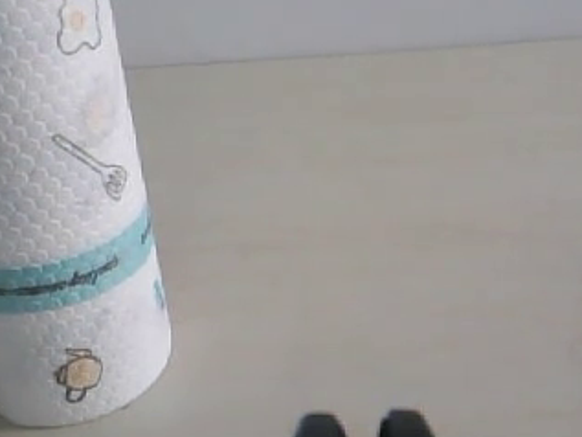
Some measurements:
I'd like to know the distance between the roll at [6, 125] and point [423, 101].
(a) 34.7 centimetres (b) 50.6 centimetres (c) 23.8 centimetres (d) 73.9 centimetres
a

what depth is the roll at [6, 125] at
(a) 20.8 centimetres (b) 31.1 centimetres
b

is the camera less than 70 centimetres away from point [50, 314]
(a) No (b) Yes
b

